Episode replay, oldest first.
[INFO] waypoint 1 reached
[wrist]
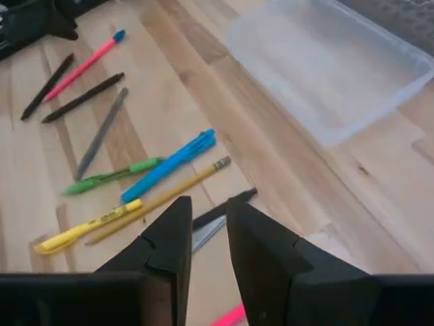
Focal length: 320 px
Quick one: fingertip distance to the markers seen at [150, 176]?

Roughly 0.262 m

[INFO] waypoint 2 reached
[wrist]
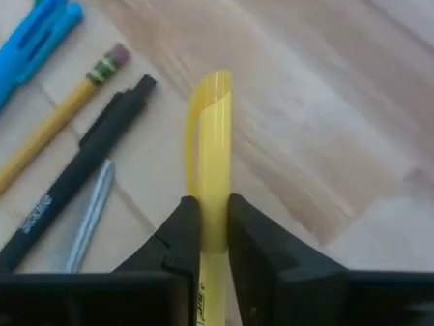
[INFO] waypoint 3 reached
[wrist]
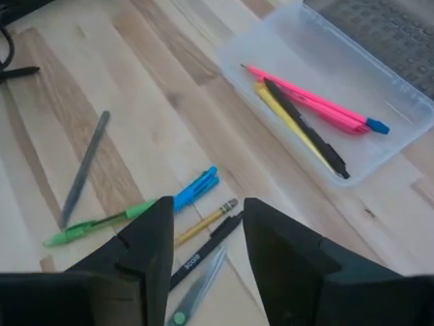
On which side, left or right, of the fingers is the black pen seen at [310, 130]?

Right

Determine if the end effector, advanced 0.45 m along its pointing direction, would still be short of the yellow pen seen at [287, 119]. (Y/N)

N

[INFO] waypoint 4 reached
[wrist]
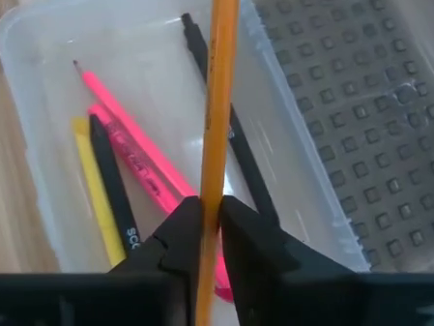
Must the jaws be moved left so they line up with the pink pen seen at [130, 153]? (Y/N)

Y

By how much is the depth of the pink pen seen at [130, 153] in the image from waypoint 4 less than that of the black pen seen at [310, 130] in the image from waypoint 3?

0.174 m

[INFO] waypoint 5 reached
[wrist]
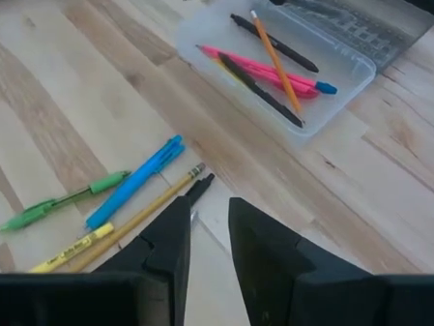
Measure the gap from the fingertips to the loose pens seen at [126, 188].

Roughly 0.219 m

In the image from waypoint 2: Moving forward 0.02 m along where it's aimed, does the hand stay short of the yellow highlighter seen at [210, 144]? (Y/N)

N

